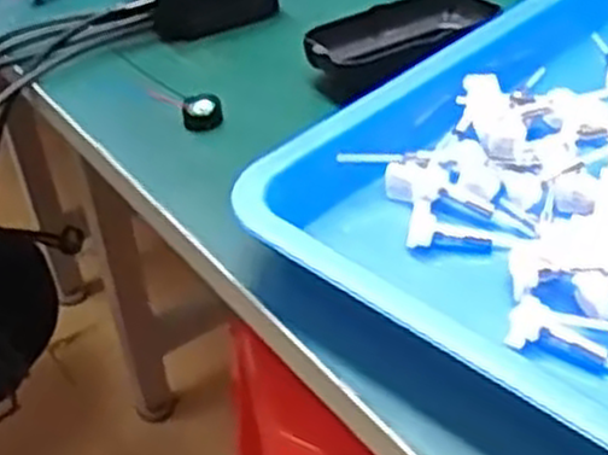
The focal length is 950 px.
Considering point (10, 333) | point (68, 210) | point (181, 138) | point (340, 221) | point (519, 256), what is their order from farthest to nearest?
point (68, 210) > point (10, 333) > point (181, 138) > point (340, 221) > point (519, 256)

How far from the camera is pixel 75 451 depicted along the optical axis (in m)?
1.335

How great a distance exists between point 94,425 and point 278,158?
1043mm

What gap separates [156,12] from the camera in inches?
23.34

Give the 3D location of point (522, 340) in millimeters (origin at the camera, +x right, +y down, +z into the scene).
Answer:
(82, 42, 357)

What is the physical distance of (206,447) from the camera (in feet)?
4.088

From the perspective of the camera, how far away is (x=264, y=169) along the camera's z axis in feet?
1.353

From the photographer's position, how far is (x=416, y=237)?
407mm

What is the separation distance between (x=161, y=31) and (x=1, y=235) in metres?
0.352

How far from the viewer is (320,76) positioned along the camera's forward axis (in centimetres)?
53.9

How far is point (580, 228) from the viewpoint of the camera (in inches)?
15.41

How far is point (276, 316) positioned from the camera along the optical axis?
39.0cm

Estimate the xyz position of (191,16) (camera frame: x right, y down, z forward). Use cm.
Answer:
(-6.8, -12.8, 57.4)

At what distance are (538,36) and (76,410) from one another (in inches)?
41.15

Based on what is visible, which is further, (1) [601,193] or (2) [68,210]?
(2) [68,210]

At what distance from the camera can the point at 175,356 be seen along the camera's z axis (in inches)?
50.67

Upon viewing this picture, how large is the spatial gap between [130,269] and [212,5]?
707 mm

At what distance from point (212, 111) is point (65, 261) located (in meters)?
1.143

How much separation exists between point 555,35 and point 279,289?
24.0cm

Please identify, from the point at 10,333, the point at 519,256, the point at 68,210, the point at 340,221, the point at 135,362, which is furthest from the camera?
the point at 68,210

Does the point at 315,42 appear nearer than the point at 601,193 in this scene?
No

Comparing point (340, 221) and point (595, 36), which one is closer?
point (340, 221)

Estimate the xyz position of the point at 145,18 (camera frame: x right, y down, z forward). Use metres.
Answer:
(-0.101, -0.133, 0.603)
